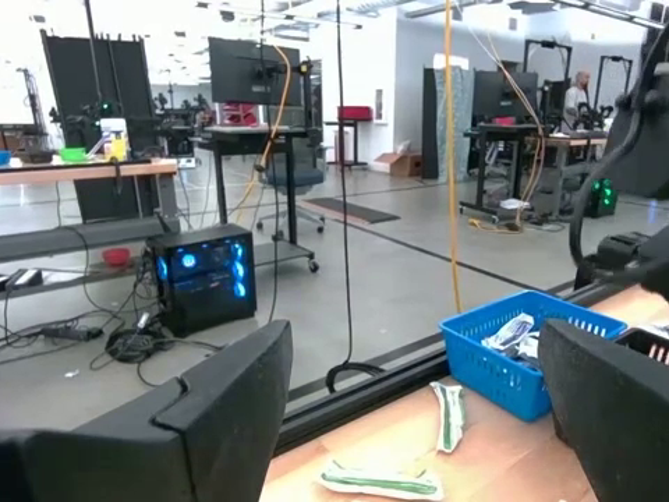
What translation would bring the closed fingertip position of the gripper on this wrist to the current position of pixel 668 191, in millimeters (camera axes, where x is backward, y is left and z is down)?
(-159, -192, -58)

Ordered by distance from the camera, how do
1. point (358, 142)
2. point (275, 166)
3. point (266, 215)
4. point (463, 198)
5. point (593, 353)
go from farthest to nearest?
point (358, 142), point (463, 198), point (266, 215), point (275, 166), point (593, 353)

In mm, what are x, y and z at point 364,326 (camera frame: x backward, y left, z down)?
(-2247, -154, 379)

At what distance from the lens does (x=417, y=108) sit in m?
5.659

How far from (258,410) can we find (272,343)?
0.013m

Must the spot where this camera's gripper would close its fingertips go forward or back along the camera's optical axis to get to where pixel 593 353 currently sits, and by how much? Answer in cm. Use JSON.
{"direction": "back", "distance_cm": 2.8}

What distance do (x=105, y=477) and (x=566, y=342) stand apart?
82mm

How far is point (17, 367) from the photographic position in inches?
78.82

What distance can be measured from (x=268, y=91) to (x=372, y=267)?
129.4 centimetres

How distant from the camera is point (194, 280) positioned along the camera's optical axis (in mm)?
2232

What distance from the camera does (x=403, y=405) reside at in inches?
15.15

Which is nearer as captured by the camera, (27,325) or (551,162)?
(27,325)

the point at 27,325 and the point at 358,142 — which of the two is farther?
the point at 358,142

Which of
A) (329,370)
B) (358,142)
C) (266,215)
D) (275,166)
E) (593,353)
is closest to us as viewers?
(593,353)

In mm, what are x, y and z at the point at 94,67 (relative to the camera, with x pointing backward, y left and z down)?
(-2591, 1316, -1008)

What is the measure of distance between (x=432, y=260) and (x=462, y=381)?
283.1 cm

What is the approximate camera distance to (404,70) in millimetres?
5439

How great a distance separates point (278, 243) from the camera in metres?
2.987

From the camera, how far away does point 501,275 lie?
106.91 inches

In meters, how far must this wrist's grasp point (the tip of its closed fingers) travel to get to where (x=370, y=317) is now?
2.270

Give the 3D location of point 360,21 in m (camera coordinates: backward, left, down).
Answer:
(-5.421, -0.319, -2.755)

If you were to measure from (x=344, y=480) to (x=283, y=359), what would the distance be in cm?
24.4

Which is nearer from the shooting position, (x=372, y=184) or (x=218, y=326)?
(x=218, y=326)

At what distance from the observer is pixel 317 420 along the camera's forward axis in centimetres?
35.5

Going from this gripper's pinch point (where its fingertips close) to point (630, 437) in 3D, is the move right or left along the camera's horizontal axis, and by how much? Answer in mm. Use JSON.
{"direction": "right", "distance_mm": 29}

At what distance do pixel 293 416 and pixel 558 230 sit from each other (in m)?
3.816

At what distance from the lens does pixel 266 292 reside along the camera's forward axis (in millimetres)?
2690
